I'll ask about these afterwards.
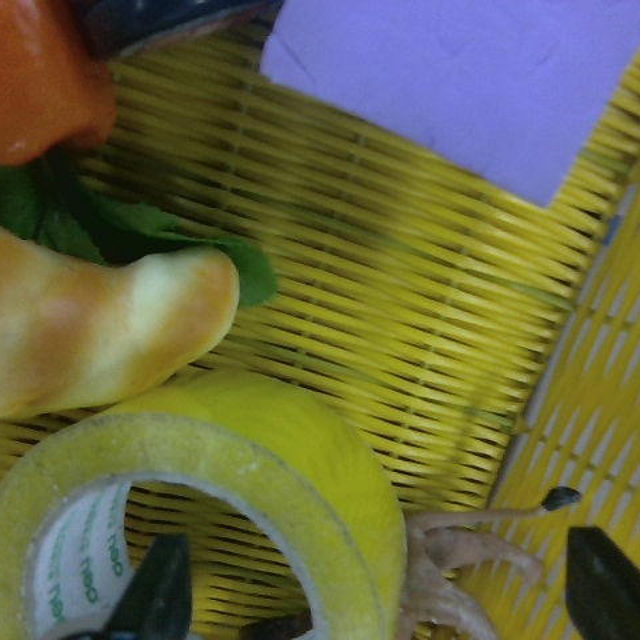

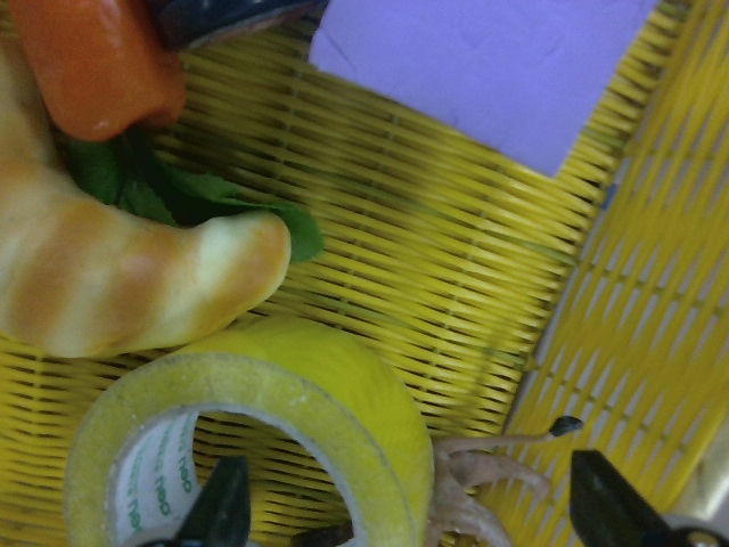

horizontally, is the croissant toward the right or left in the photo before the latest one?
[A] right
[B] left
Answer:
B
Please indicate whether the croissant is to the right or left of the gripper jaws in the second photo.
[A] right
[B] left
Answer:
B
